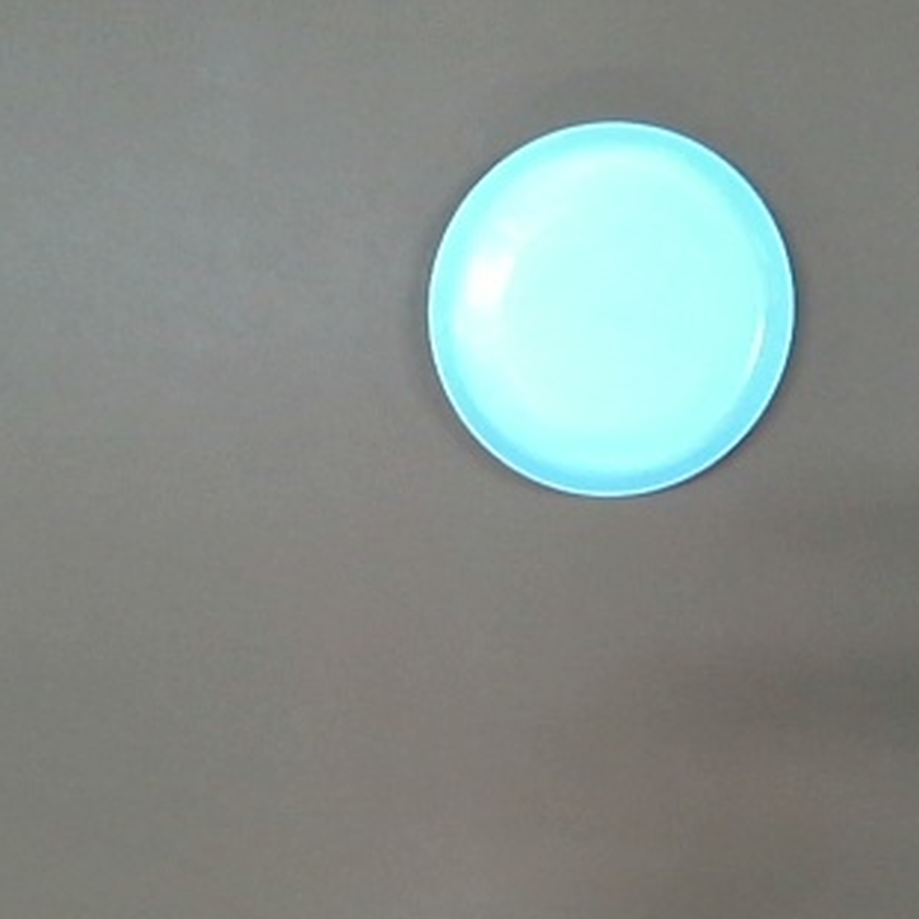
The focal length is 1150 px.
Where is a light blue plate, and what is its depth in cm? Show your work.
Position in the image: (613, 279)
Edge pixels: (611, 125), (611, 494)
Size in the image = 494 - 125 = 369 px
Real size ≈ 18.5 cm
Depth = focal length * real size / size in the image = 1150 * 18.5 / 369 = 57.7 cm
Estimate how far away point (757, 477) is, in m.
0.612
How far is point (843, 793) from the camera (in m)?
0.645
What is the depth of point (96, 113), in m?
0.590
